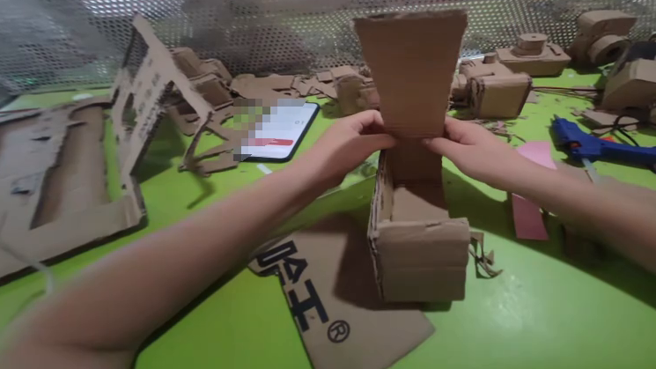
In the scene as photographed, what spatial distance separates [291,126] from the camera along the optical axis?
0.435m

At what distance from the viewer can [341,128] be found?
26.1 cm

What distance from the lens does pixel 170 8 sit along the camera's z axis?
0.455m

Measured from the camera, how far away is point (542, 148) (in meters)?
0.307

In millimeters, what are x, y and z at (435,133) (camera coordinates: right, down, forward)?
(103, -64, 250)

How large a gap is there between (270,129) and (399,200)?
25.3 centimetres

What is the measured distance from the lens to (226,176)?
1.323ft

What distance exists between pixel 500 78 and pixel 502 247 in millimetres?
270

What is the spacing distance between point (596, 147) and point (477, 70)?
215 mm

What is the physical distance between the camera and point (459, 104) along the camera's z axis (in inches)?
16.19

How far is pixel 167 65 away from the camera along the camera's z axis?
0.333 m

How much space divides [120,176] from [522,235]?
0.492 meters

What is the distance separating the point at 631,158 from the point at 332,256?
0.376 metres

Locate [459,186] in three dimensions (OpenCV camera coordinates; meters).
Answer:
(0.154, 0.007, 0.312)

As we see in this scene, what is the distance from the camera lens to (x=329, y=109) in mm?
469

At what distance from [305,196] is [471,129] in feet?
0.565

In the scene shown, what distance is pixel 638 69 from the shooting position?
0.272 m

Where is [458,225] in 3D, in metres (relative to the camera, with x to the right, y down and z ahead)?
(0.079, 0.034, 0.167)
